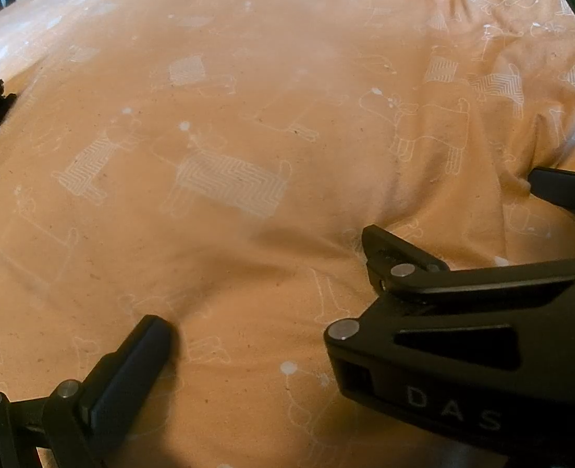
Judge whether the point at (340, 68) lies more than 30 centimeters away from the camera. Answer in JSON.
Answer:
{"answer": false}
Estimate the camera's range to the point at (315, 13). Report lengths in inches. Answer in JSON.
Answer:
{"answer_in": 6.9}
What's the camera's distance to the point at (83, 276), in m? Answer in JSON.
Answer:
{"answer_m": 0.115}
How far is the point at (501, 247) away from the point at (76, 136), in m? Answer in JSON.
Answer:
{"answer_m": 0.214}
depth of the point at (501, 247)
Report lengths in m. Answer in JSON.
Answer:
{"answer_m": 0.116}
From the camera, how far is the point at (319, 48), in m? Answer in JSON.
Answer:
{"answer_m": 0.163}
